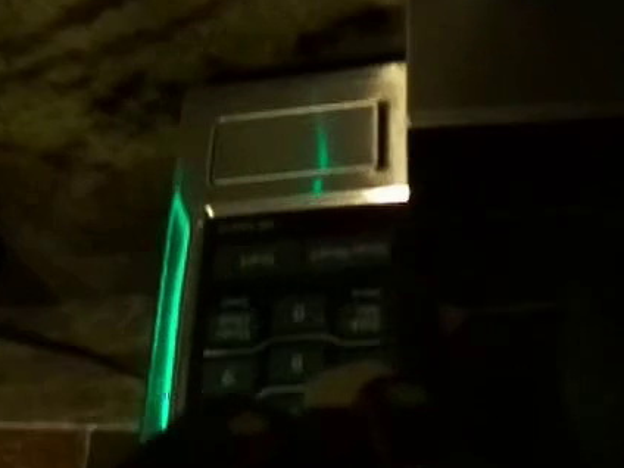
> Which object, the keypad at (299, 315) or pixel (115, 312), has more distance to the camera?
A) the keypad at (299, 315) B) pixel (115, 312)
B
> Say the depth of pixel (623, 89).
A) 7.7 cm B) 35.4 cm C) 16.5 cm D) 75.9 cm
B
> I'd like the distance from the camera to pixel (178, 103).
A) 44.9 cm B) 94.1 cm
A
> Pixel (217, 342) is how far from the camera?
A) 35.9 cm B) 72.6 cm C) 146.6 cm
A
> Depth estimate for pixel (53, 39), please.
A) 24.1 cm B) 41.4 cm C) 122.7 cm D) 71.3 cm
B
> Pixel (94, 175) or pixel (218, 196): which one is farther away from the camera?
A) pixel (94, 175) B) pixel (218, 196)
A
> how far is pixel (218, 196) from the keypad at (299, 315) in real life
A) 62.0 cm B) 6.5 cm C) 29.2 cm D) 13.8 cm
B
